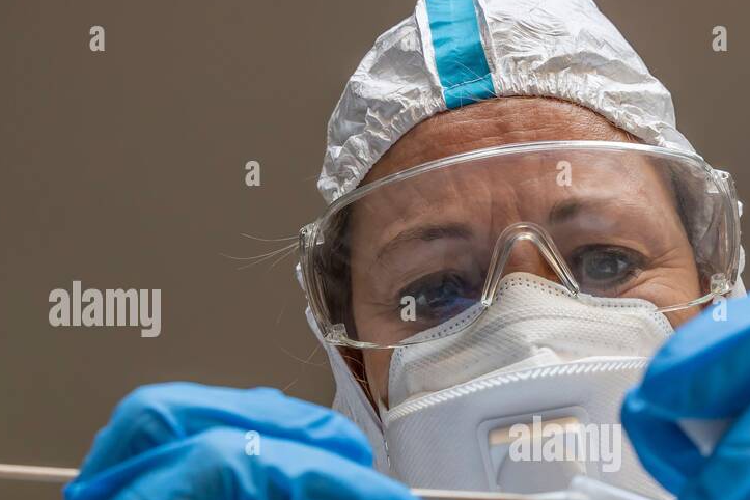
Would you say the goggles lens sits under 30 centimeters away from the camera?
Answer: No.
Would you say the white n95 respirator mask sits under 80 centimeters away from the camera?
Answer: Yes.
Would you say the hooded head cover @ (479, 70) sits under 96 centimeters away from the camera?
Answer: Yes.
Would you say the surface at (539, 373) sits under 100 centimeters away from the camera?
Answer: Yes.
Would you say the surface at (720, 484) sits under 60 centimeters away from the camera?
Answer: Yes.
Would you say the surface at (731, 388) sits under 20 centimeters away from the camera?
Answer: No.
